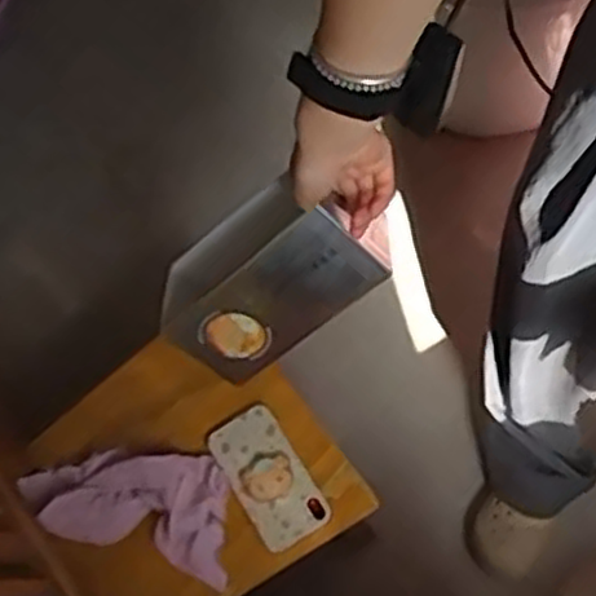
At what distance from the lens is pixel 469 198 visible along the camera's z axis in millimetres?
1332

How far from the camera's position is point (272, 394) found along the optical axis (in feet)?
3.406

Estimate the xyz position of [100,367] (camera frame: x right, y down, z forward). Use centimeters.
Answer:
(-30.7, 11.0, 149.3)

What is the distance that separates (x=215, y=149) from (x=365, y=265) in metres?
0.954

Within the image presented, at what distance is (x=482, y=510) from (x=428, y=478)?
8.6 cm

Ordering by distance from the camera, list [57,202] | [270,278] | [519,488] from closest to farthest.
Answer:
[270,278] < [519,488] < [57,202]

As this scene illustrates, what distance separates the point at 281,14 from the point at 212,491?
102.2 centimetres

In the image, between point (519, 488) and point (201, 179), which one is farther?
point (201, 179)

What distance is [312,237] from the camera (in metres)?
0.718

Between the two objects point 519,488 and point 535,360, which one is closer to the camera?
point 535,360

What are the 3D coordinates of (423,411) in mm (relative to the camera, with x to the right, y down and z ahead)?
(179, 162, 1301)

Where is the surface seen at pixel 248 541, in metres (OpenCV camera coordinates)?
(-0.050, 0.255, 0.980)

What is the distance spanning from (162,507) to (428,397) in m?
0.468

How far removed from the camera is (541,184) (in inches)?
26.16

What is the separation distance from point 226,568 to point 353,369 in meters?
0.412

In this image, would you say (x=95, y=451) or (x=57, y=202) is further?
(x=57, y=202)

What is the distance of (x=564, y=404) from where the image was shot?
3.083 ft

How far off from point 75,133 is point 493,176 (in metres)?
0.692

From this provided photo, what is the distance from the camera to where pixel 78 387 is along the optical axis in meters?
1.465

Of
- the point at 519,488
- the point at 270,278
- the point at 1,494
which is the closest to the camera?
the point at 270,278

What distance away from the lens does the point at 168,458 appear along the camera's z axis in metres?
0.983

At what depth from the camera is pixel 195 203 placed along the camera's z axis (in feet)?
5.281

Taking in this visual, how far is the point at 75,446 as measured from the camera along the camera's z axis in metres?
1.031
